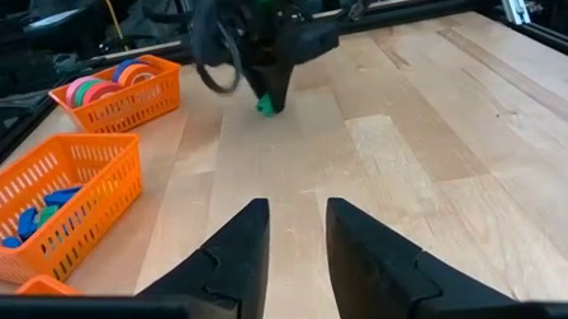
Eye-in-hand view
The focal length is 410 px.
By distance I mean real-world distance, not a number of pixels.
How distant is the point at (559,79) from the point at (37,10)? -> about 2463 millimetres
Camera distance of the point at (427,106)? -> about 451 millimetres
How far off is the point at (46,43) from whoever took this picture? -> about 1969 millimetres
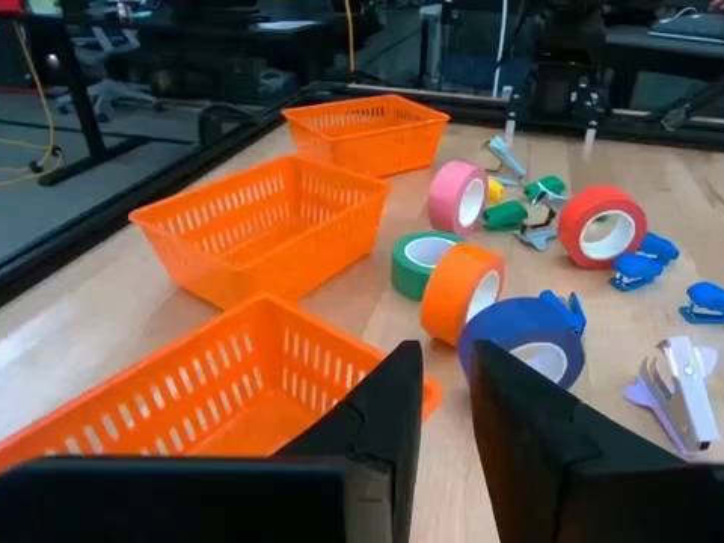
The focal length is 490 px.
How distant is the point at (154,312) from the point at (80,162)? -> about 2881 millimetres
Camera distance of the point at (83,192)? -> about 2503 millimetres
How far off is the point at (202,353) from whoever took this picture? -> about 233 millimetres
